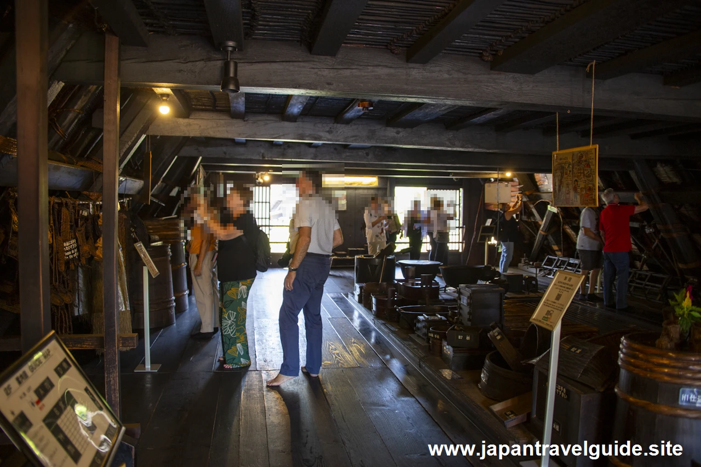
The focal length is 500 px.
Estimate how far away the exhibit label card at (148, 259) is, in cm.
425.0
